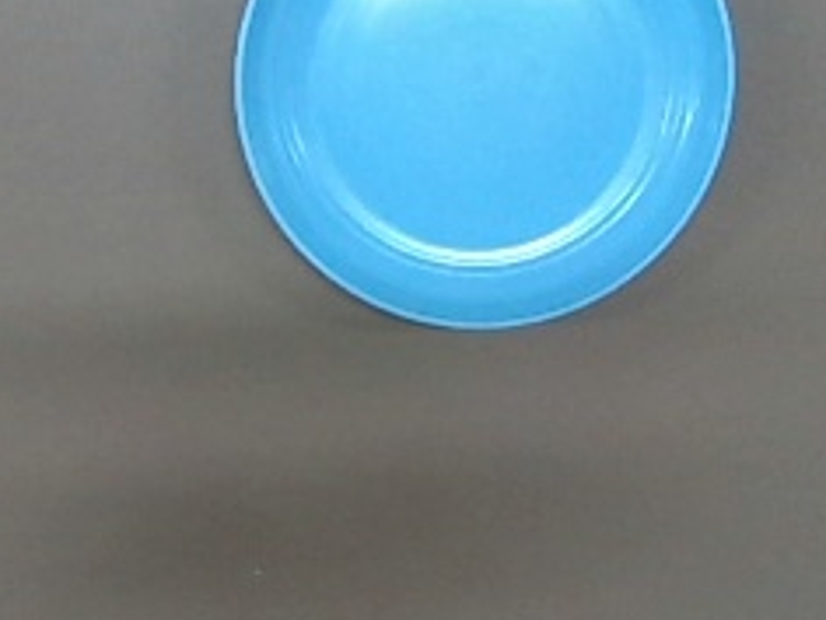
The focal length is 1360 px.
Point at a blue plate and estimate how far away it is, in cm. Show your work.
Position in the image: (484, 92)
Edge pixels: (236, 78), (733, 78)
Size in pixels = 733 - 236 = 497 px
True size ~ 19.7 cm
Distance = focal length * true size / size in pixels = 1360 * 19.7 / 497 = 53.9 cm
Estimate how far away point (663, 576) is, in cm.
59.8
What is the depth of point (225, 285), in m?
0.579
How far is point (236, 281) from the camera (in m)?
0.579
